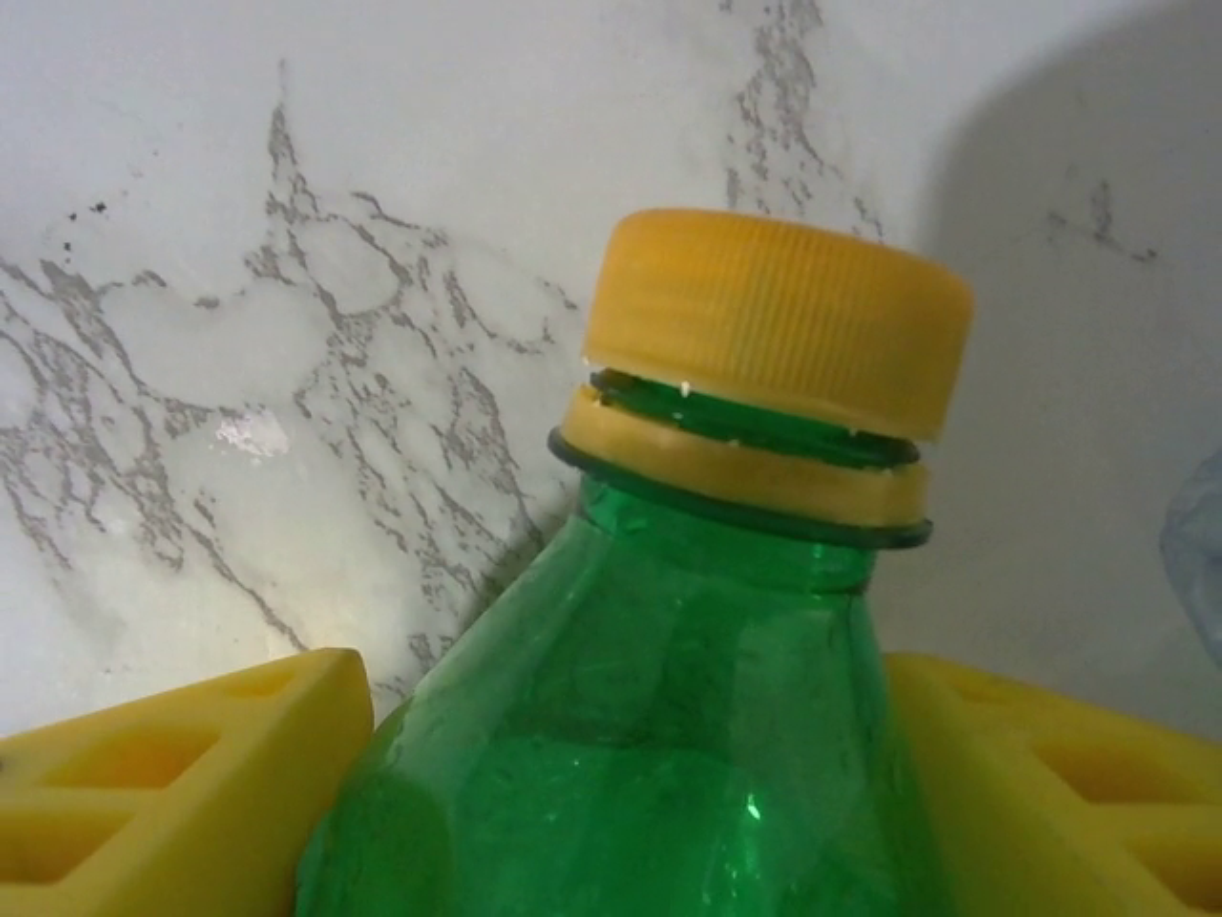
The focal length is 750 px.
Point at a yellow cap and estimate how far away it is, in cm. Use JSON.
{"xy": [749, 310], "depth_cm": 6.4}
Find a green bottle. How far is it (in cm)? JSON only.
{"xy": [659, 734], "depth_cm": 6.4}
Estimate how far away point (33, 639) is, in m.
0.096
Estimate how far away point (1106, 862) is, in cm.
5.3
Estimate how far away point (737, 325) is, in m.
0.065
